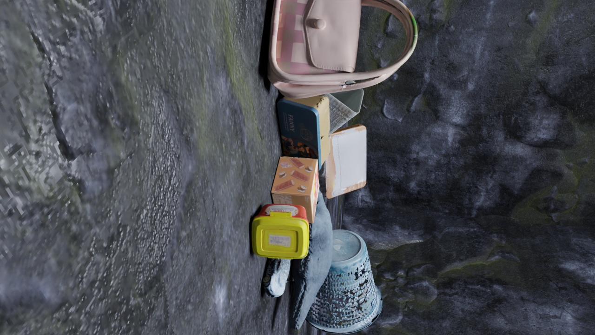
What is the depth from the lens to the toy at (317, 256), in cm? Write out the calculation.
Edge pixels: (321, 193), (291, 334)
Real span across the line of sight: about 32.8 cm
Apparent span = sqrt((321 - 291)^2 + (334 - 193)^2) = 144 px
Focal length: about 430 px
Distance = focal length * real span / apparent span = 430 * 32.8 / 144 = 97.9 cm
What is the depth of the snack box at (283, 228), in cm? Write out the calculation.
Edge pixels: (251, 231), (309, 231)
Real span across the line of sight: about 9.6 cm
Apparent span = 309 - 251 = 58 px
Distance = focal length * real span / apparent span = 430 * 9.6 / 58 = 71.2 cm
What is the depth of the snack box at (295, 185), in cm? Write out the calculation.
Edge pixels: (310, 158), (310, 223)
Real span across the line of sight: about 13.0 cm
Apparent span = 223 - 158 = 65 px
Distance = focal length * real span / apparent span = 430 * 13.0 / 65 = 86.0 cm
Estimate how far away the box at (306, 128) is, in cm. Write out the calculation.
Edge pixels: (319, 95), (319, 169)
Real span across the line of sight: about 14.5 cm
Apparent span = 169 - 95 = 74 px
Distance = focal length * real span / apparent span = 430 * 14.5 / 74 = 84.3 cm
